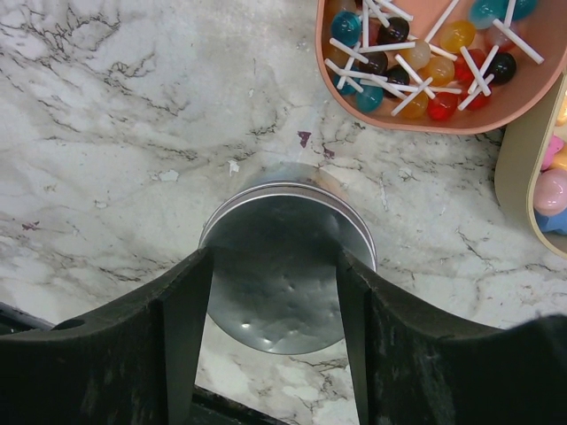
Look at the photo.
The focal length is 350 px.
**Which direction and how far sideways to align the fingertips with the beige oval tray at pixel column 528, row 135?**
4.6 inches to the right

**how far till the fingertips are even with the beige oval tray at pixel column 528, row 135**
approx. 1.9 inches

